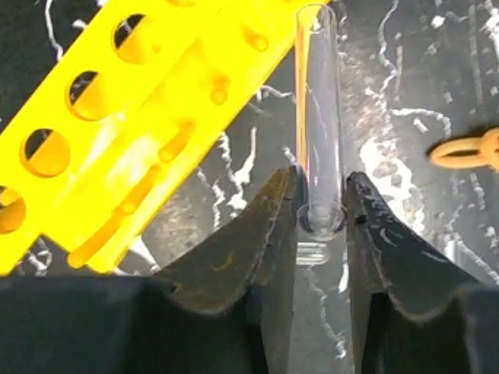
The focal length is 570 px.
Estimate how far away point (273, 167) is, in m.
0.348
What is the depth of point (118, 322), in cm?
3.2
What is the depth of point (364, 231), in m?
0.101
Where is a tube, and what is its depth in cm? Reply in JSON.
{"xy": [315, 46], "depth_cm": 16.6}
